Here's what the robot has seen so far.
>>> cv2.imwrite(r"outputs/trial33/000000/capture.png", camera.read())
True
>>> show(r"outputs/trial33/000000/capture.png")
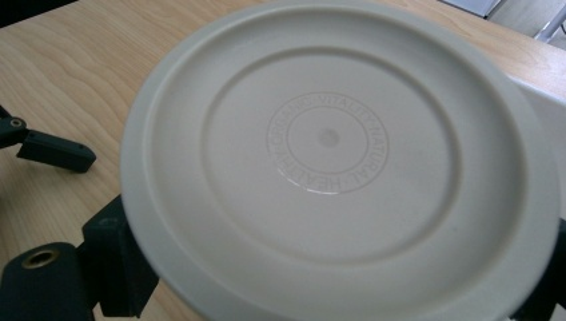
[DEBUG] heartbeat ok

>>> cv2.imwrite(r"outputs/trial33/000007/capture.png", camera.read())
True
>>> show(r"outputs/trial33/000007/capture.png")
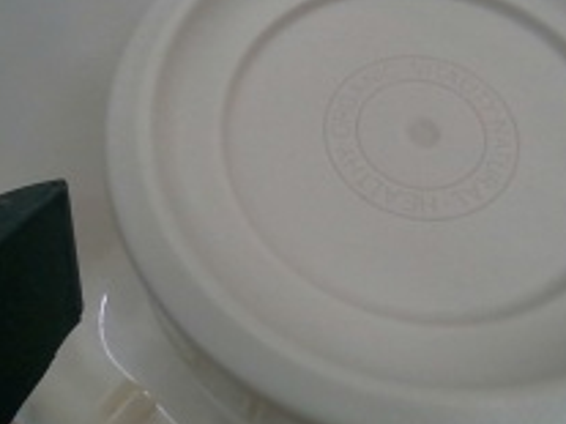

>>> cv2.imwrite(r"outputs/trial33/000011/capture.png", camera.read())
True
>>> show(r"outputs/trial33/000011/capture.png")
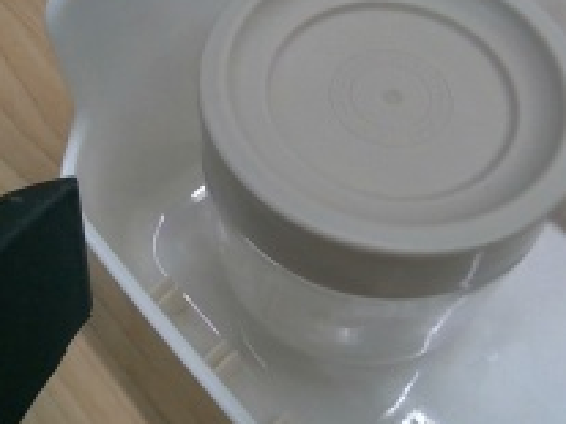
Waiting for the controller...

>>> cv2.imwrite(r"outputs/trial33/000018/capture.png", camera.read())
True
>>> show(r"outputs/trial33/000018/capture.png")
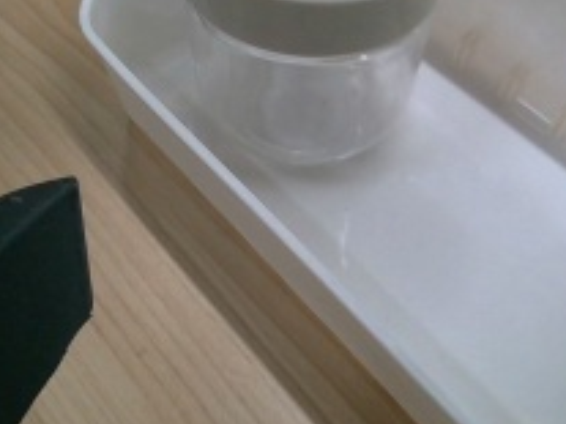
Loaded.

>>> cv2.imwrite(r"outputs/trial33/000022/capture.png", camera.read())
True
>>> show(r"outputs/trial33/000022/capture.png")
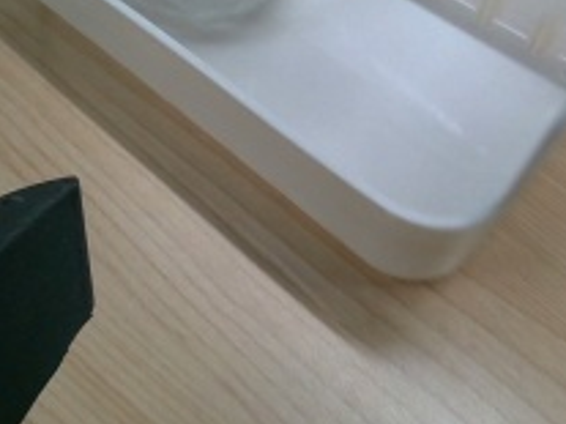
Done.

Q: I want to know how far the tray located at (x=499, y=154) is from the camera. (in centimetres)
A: 21.4
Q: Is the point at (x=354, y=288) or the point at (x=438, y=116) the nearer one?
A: point at (x=354, y=288)
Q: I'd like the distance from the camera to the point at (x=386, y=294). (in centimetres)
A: 18.8
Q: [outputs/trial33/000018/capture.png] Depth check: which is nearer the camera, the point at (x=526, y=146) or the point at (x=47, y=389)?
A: point at (x=47, y=389)
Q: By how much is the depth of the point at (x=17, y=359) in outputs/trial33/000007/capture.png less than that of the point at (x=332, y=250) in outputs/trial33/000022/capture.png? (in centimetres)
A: 11.9
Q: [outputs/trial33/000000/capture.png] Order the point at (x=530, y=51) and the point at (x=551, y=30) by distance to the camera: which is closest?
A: point at (x=530, y=51)
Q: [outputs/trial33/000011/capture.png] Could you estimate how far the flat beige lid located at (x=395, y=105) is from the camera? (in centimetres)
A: 12.1
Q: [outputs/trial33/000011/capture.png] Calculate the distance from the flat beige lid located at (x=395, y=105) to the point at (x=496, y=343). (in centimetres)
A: 9.6
